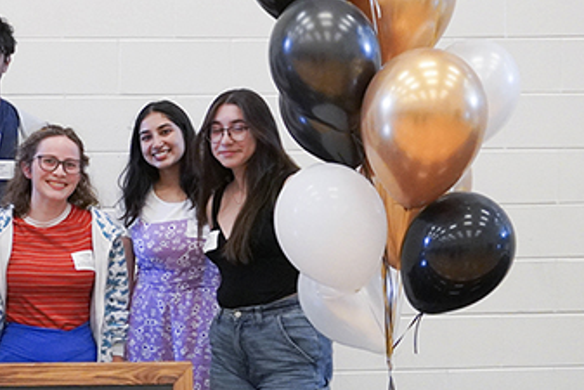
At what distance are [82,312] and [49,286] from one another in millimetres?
128

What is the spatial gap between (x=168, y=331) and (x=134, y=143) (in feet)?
1.95

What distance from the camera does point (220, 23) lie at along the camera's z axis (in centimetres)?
360

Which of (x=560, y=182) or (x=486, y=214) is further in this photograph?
(x=560, y=182)

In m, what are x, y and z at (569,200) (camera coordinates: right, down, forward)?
(1.01, 0.03, 3.88)

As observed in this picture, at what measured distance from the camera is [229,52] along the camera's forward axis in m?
3.61

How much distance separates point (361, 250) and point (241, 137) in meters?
0.81

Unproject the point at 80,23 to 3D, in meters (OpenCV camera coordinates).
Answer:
(-0.76, -0.62, 3.50)

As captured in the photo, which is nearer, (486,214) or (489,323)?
(486,214)

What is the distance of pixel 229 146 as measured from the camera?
105 inches

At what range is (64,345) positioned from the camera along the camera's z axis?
265 cm

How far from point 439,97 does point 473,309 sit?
213cm

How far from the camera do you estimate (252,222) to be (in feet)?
8.46

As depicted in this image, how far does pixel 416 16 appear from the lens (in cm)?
202

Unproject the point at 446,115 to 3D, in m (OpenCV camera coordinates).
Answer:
(0.26, -0.13, 1.76)

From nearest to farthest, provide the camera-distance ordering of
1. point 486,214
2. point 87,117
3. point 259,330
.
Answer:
1. point 486,214
2. point 259,330
3. point 87,117

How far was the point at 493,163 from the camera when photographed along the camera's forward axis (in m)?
3.82

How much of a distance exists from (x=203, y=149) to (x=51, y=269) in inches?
21.3

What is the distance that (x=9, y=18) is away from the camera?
11.3 ft

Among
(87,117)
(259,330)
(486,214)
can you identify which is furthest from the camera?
(87,117)

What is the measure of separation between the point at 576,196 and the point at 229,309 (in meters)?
1.77

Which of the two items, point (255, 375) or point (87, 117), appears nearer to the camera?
point (255, 375)

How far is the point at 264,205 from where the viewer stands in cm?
260
